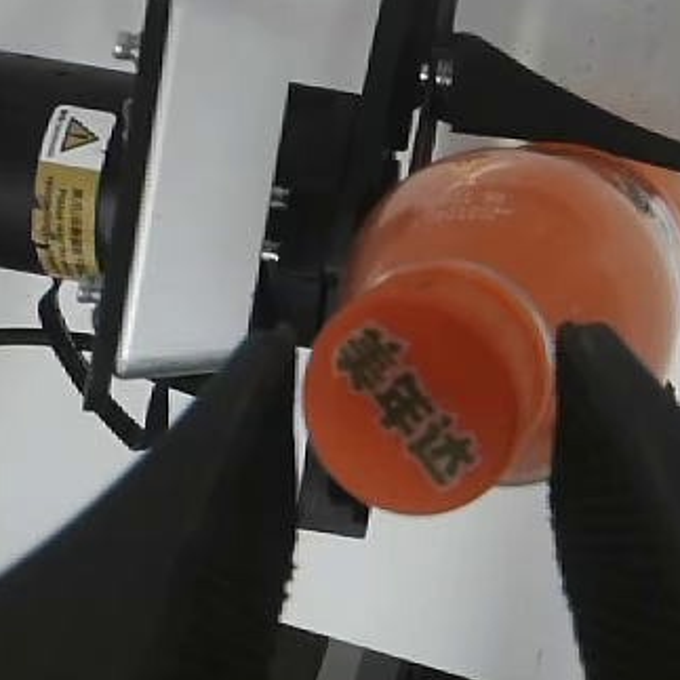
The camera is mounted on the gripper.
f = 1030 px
After a quarter turn to the left, which edge would the yellow warning sticker @ (70,133) be closer to, the top or bottom? Return JSON.
=> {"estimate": "bottom"}
Scanning the picture left to right like English text, which would you reach first, the orange cap @ (426,386) or the yellow warning sticker @ (70,133)? Return JSON.
=> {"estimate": "the yellow warning sticker"}
If an ultrasonic sensor beside the lens pinged both, which echo would return first: the yellow warning sticker @ (70,133) or the orange cap @ (426,386)? Return JSON.
=> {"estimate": "the orange cap"}
